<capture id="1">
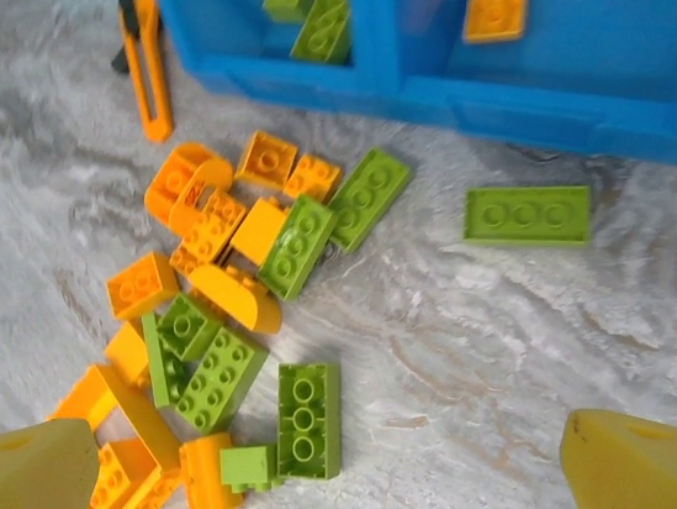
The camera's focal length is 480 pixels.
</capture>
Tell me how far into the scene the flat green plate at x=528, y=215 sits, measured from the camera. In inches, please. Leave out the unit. 10.6
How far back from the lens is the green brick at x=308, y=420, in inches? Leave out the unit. 11.1
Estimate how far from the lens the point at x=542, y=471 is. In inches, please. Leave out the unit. 9.7
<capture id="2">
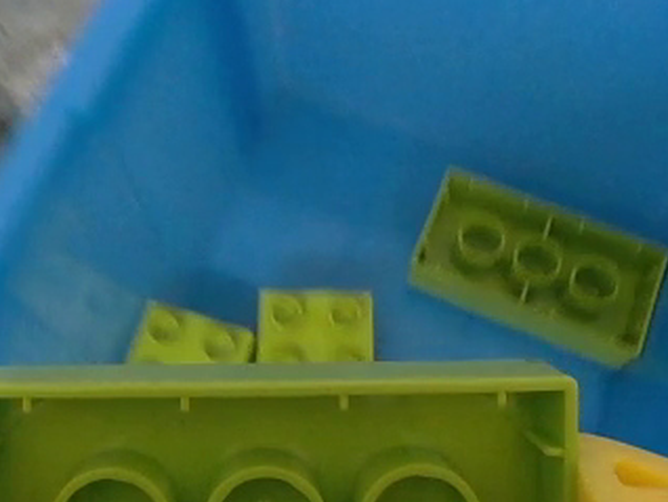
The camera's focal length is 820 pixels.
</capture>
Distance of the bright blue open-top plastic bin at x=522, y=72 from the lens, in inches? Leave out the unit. 8.5
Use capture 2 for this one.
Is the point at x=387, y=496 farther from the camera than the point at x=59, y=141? Nope.
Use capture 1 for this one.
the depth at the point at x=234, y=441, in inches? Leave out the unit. 12.3
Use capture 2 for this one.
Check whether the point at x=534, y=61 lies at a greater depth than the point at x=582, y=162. Nope.
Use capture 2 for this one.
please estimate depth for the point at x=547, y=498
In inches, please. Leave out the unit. 3.3
